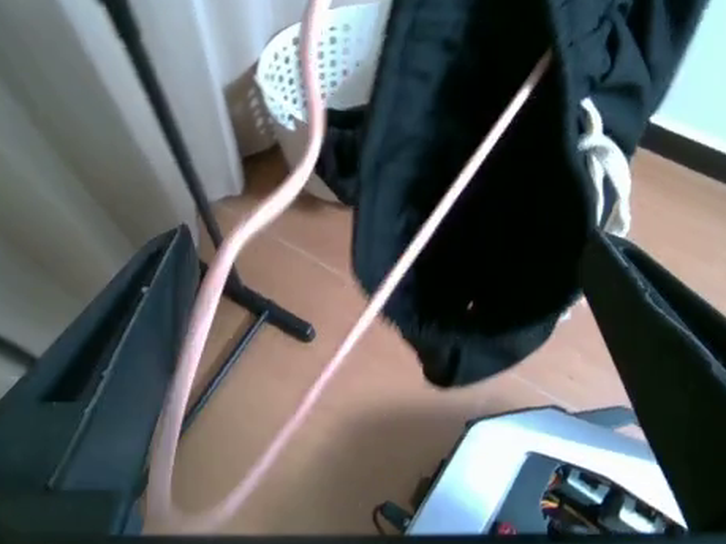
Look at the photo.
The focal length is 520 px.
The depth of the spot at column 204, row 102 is 103.7cm.
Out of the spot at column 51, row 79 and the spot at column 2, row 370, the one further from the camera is the spot at column 2, row 370.
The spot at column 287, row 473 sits 105.2cm from the camera.
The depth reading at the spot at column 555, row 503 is 91.4cm.
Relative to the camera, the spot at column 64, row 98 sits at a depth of 76.1cm.
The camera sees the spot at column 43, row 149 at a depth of 79.2cm.
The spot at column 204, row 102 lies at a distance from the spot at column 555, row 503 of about 101.4cm.
